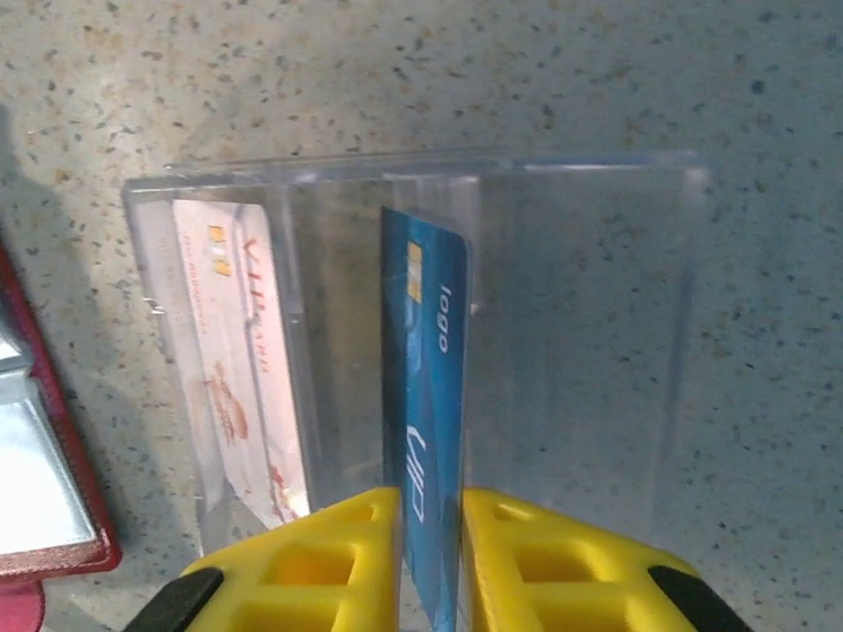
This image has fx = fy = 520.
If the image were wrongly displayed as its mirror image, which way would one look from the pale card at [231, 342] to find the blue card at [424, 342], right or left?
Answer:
Left
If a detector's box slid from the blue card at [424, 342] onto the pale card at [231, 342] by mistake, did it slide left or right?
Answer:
Left
